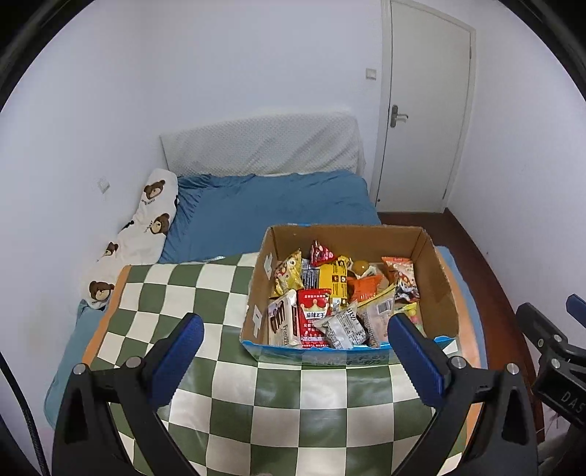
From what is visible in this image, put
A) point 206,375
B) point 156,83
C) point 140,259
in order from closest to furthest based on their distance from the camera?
point 206,375 → point 140,259 → point 156,83

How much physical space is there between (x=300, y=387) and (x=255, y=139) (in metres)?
1.507

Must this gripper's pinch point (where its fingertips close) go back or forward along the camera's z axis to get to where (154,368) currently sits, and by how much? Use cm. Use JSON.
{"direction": "back", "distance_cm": 6.8}

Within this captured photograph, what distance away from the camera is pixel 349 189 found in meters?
1.344

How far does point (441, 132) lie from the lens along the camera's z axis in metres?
1.374

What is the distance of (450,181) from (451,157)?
247 millimetres

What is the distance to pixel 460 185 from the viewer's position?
1.590 meters

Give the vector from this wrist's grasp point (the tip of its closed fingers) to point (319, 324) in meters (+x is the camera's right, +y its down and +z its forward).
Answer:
(0.039, 0.087, 0.214)

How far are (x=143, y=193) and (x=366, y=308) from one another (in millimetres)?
1440

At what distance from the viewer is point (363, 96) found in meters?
1.253

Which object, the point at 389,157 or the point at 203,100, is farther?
the point at 389,157

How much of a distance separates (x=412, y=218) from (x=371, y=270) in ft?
5.701

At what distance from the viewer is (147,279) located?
44.4 centimetres

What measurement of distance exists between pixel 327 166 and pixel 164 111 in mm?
1318

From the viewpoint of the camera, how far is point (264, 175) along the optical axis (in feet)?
5.163

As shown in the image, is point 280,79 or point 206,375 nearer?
point 206,375

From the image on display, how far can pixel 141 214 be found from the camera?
1098 mm

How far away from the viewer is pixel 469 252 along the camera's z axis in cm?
152.5

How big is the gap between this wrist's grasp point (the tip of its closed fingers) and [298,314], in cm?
25.5

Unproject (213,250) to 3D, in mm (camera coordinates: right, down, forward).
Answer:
(-393, 10, 1028)

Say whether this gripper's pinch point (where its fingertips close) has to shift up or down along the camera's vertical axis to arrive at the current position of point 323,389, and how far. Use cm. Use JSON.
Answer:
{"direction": "down", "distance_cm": 19.3}

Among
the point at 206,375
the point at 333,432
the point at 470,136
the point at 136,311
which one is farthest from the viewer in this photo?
the point at 470,136

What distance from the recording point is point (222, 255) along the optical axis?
1.009 meters

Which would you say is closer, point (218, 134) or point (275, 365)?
point (275, 365)

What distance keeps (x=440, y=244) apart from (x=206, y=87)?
217.5cm

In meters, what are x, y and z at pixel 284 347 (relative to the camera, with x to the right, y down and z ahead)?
(-0.014, 0.128, 0.274)

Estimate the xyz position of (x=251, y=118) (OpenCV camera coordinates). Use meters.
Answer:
(-0.298, -0.885, 1.324)
